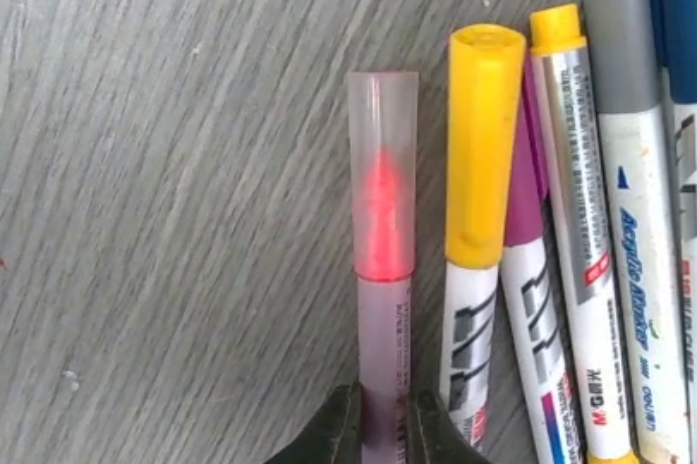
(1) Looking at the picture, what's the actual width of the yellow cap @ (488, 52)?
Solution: The yellow cap @ (488, 52): about 1.1 centimetres.
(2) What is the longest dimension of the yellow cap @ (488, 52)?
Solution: It's 4.3 centimetres long.
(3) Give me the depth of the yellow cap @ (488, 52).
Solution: It's 11.1 centimetres away.
